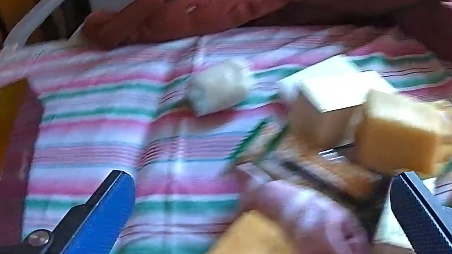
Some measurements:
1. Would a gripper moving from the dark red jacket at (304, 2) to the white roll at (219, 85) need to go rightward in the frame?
No
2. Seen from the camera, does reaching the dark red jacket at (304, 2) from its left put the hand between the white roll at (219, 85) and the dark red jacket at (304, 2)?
Yes
